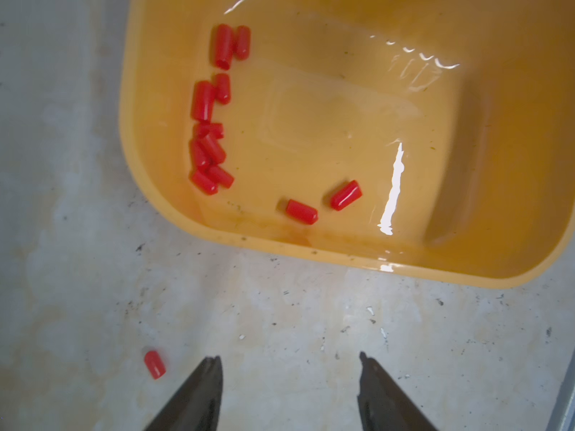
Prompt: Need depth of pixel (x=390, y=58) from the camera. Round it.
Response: Around 19cm.

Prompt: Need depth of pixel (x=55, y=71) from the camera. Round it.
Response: Around 15cm.

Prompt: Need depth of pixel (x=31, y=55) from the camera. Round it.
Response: Around 15cm.

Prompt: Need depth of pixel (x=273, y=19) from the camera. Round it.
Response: Around 17cm.

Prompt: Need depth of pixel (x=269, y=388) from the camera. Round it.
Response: Around 18cm.

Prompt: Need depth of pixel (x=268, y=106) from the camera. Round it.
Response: Around 17cm.

